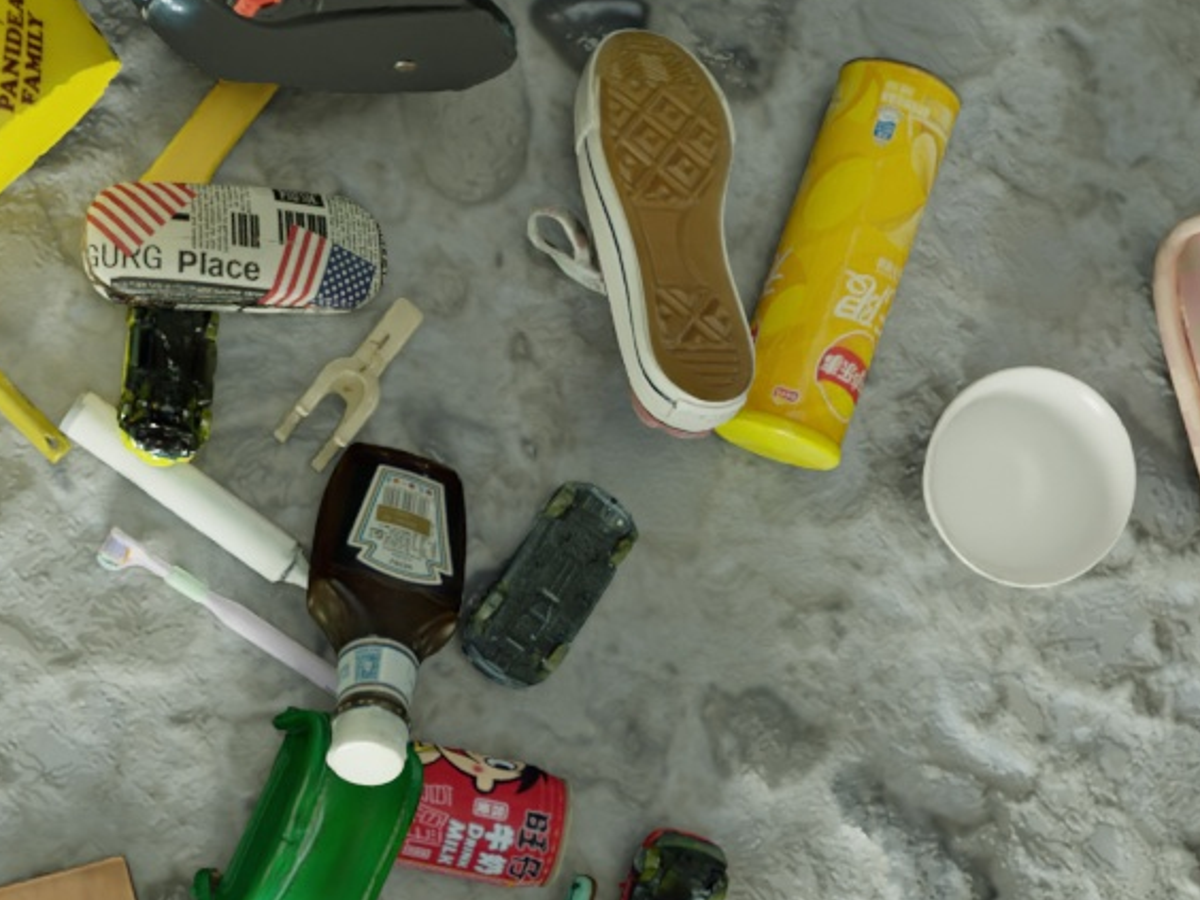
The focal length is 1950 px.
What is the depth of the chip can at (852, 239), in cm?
105.7
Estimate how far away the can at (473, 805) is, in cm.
102.8
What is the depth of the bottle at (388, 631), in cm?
97.9
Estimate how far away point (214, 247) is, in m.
0.997
